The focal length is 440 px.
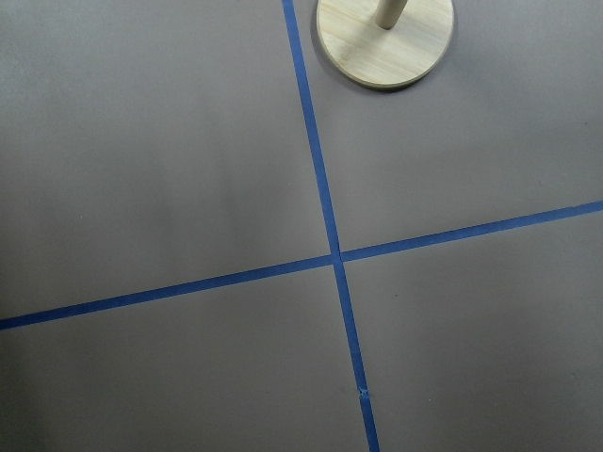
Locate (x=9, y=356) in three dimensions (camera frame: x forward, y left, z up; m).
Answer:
(0.412, 0.276, -0.121)

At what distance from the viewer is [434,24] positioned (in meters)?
0.396

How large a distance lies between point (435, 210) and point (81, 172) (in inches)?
13.08

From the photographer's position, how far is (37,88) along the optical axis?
0.403m

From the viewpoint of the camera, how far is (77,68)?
1.320ft

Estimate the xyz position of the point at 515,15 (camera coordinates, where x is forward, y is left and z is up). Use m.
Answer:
(0.406, -0.199, 0.198)

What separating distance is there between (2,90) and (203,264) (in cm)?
24.5

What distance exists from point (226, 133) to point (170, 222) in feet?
0.324

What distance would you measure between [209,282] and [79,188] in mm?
149

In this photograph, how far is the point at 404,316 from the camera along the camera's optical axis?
0.416 metres

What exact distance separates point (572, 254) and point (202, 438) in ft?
1.292

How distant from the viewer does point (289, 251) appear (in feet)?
1.353

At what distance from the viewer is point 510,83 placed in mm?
409

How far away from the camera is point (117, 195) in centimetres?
40.8

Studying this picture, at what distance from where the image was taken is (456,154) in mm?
411

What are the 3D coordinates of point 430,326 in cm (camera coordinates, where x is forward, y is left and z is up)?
(41.7, -12.2, -9.3)

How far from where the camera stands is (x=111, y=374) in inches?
16.29

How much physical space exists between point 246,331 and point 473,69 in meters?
0.325
